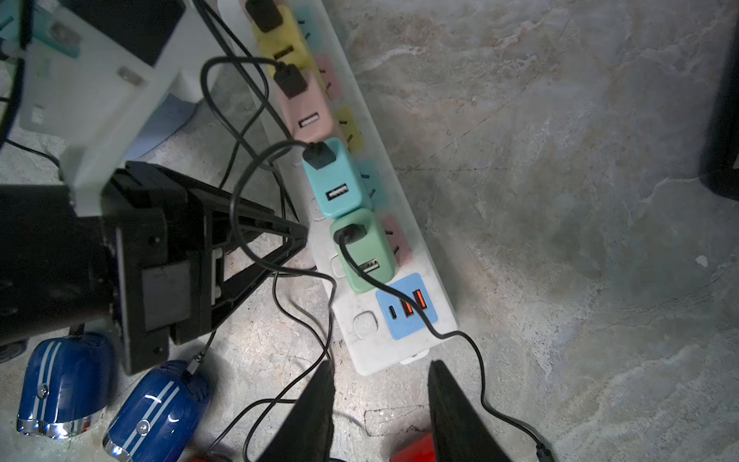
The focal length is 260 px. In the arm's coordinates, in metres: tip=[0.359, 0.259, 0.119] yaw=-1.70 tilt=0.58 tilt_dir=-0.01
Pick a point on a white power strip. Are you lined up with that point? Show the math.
White power strip: pixel (375, 350)
Where the gripper would land: (386, 321)
Error right in the image ≈ -0.008 m
Error up in the image ≈ -0.019 m
Image right, in the arm's axes = (cos(yaw), sin(yaw)) = (cos(-1.70), sin(-1.70)) = (-0.129, -0.992)
Image up, in the arm's axes = (-sin(yaw), cos(yaw)) = (0.992, -0.129)
Move = error right * image right + error up * image up = -0.008 * (-0.129, -0.992) + (-0.019) * (0.992, -0.129) = (-0.018, 0.010) m
Goal = tip + move = (0.359, 0.259) + (-0.018, 0.010) = (0.341, 0.269) m
Length of the move = sqrt((-0.018)^2 + 0.010^2) = 0.021 m
Lined up (within 0.02 m)? 0.021 >= 0.02, so no
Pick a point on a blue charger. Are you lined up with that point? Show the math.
Blue charger: pixel (337, 185)
Where the gripper would land: (386, 321)
Error right in the image ≈ -0.026 m
Error up in the image ≈ 0.077 m
Image right, in the arm's axes = (cos(yaw), sin(yaw)) = (cos(-1.70), sin(-1.70)) = (-0.129, -0.992)
Image up, in the arm's axes = (-sin(yaw), cos(yaw)) = (0.992, -0.129)
Move = error right * image right + error up * image up = -0.026 * (-0.129, -0.992) + 0.077 * (0.992, -0.129) = (0.080, 0.016) m
Goal = tip + move = (0.359, 0.259) + (0.080, 0.016) = (0.439, 0.275) m
Length of the move = sqrt(0.080^2 + 0.016^2) = 0.082 m
Lined up (within 0.02 m)? 0.082 >= 0.02, so no
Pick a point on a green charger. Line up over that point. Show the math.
Green charger: pixel (368, 246)
Where the gripper would land: (386, 321)
Error right in the image ≈ -0.009 m
Error up in the image ≈ 0.046 m
Image right, in the arm's axes = (cos(yaw), sin(yaw)) = (cos(-1.70), sin(-1.70)) = (-0.129, -0.992)
Image up, in the arm's axes = (-sin(yaw), cos(yaw)) = (0.992, -0.129)
Move = error right * image right + error up * image up = -0.009 * (-0.129, -0.992) + 0.046 * (0.992, -0.129) = (0.047, 0.003) m
Goal = tip + move = (0.359, 0.259) + (0.047, 0.003) = (0.406, 0.262) m
Length of the move = sqrt(0.047^2 + 0.003^2) = 0.047 m
Lined up to begin with (within 0.02 m)? 0.047 >= 0.02, so no
